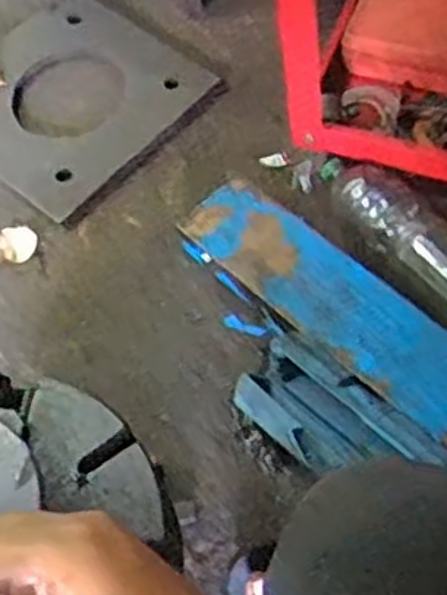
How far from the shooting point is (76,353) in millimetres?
1027

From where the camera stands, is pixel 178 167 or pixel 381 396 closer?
pixel 381 396

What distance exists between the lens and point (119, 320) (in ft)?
3.448

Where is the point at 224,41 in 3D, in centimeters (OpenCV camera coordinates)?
(0.3, -35.3, 125.8)

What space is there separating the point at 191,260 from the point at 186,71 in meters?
0.295

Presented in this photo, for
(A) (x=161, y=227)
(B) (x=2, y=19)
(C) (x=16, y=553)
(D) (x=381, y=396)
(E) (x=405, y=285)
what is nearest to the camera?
(C) (x=16, y=553)

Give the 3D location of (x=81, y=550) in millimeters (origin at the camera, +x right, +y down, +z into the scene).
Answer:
(-49, 88, 309)

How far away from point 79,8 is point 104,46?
0.293ft

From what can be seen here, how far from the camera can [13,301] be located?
107.0 centimetres

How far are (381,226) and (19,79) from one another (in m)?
0.559

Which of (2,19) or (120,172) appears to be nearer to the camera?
(120,172)

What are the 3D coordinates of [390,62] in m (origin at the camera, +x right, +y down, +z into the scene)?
(0.210, -0.294, 1.127)

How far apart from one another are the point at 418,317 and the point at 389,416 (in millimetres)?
132

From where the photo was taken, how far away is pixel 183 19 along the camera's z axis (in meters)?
1.305

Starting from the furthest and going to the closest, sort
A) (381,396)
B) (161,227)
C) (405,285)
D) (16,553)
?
1. (161,227)
2. (405,285)
3. (381,396)
4. (16,553)

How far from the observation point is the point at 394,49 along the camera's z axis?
3.667ft

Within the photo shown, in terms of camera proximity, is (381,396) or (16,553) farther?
(381,396)

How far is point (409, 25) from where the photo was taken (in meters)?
1.085

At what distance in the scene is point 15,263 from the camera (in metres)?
1.094

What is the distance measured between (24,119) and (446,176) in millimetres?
557

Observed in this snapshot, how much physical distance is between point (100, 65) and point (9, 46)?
15.0cm

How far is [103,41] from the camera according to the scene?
1.254 metres

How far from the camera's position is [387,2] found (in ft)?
3.610
